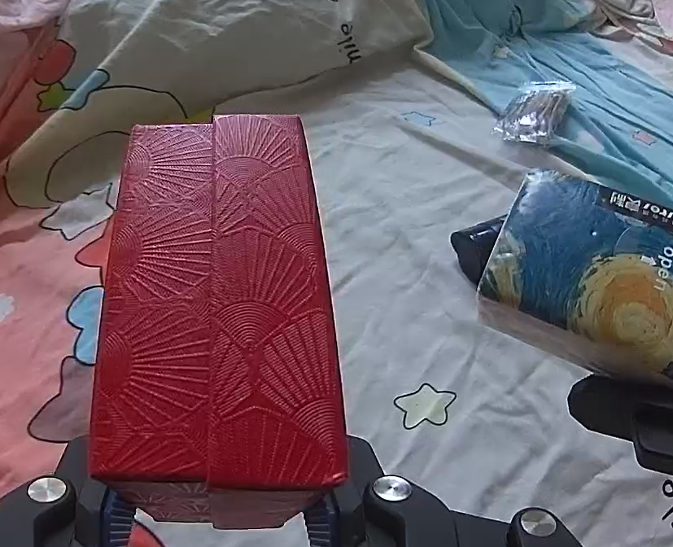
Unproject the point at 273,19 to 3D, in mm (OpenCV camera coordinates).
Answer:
(-48, -234, 419)

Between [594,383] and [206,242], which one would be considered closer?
[206,242]

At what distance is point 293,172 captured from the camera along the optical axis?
0.268ft

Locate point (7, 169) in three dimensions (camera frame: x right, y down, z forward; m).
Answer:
(-0.289, -0.095, 0.370)

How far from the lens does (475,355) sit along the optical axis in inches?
11.13

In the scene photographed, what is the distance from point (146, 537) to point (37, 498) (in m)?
0.185

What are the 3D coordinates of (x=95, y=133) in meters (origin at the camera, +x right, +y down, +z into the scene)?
(-0.215, -0.130, 0.405)

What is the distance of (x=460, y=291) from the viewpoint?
31.3cm

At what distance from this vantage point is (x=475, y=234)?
30.7 cm

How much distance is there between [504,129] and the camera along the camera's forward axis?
0.398 meters

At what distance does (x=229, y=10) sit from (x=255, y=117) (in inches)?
15.28

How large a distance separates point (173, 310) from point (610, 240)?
10.4cm

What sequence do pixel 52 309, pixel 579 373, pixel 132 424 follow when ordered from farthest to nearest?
1. pixel 52 309
2. pixel 579 373
3. pixel 132 424

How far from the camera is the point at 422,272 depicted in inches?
12.74

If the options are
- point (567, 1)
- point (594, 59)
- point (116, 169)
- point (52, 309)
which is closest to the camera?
point (52, 309)

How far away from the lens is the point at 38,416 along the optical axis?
10.04 inches

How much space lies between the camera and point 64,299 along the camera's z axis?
0.314 m

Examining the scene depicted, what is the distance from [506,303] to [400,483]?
5.5 cm

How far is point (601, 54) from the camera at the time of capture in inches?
21.07

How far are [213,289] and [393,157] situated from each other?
0.352 m

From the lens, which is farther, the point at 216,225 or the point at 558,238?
the point at 558,238

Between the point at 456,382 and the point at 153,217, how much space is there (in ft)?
0.762

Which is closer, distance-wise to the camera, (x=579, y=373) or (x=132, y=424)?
(x=132, y=424)
